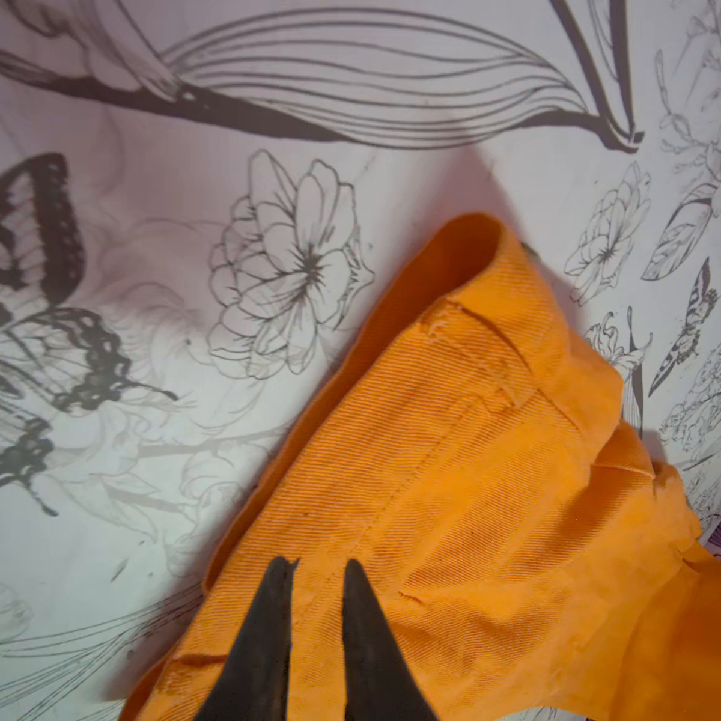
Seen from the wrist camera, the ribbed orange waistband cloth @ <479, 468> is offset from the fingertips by 0.068 metres to the right.
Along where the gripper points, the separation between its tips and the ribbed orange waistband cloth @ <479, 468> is 0.070 metres.
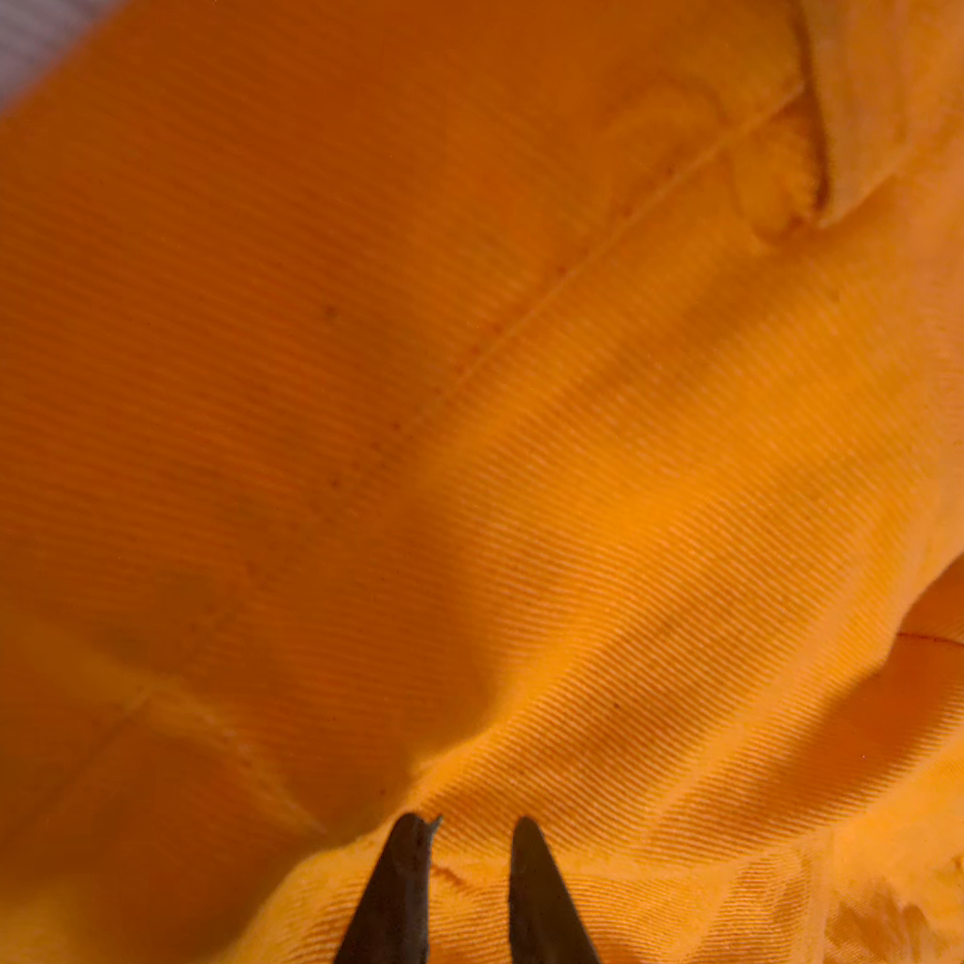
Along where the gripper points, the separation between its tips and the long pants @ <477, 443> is 0.006 metres.
